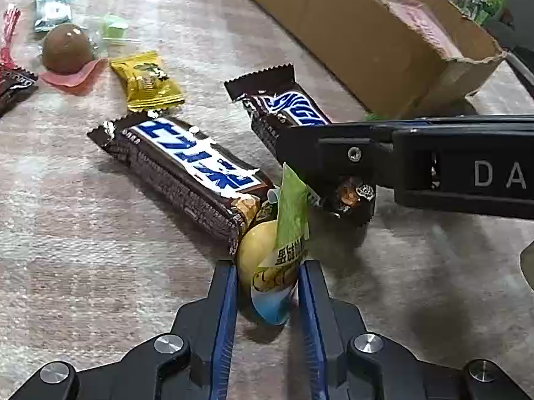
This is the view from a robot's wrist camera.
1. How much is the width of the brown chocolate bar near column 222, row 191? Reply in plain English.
I'd put it at 29mm.
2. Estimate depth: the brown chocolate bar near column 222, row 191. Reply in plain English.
It's roughly 126mm from the lens.
